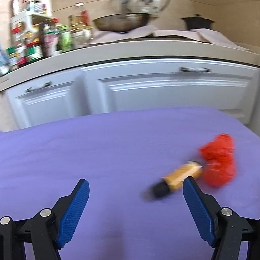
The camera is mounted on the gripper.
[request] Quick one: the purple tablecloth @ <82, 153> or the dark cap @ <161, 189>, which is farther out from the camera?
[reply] purple tablecloth
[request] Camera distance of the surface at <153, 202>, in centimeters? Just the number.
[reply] 17.3
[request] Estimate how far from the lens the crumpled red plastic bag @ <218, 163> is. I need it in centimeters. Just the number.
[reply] 17.3
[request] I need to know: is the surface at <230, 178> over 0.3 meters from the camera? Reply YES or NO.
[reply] NO
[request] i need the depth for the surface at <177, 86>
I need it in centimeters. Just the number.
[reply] 53.6
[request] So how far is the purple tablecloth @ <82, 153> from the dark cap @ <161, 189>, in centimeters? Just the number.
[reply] 15.4
